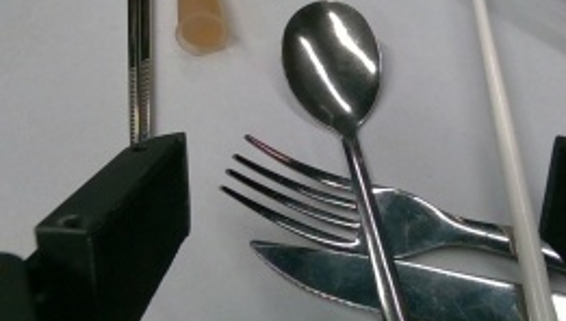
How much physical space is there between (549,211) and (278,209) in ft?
0.267

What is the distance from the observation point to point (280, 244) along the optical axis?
0.474ft

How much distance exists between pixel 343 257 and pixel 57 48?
15.8cm

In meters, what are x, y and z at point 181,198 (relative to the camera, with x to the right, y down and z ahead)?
(-0.019, 0.007, 0.094)

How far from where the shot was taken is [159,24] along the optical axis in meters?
0.210

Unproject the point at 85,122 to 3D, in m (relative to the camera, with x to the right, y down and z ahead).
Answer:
(-0.074, -0.015, 0.184)

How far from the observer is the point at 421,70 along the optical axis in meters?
0.172

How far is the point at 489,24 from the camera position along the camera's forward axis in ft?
0.568

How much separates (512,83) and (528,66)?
11mm

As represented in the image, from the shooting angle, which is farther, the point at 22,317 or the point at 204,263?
the point at 204,263

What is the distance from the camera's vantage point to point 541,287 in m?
0.122

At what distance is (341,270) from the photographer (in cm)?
13.6

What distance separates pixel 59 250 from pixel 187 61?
0.139 m

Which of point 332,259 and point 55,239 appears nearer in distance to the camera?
point 55,239

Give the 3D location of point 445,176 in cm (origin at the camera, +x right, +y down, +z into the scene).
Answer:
(5.2, 0.5, 14.7)

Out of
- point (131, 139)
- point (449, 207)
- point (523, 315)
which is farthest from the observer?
point (131, 139)

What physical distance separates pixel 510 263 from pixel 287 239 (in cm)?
6.4

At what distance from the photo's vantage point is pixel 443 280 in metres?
0.129

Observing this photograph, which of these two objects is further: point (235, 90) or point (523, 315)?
point (235, 90)

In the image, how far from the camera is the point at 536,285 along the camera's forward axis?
4.84 inches

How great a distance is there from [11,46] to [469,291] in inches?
8.40

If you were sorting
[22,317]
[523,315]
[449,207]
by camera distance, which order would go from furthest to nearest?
[449,207], [523,315], [22,317]

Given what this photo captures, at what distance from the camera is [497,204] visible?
0.139m
